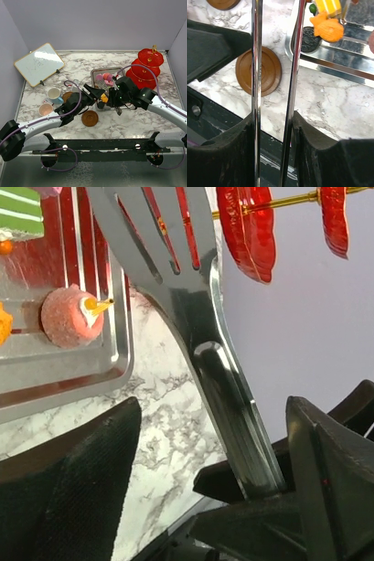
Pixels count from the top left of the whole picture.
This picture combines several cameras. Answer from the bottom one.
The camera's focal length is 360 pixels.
Operator: The slotted spatula at (154, 217) sideways from the fingers: how far (cm)? Round it. Tell me briefly.
Robot: Roughly 2 cm left for the slotted spatula at (154, 217).
Operator: For this image, determine the depth of the slotted spatula at (154, 217). (Unit: cm) Round it. Tell me briefly.
Robot: Estimated at 14 cm.
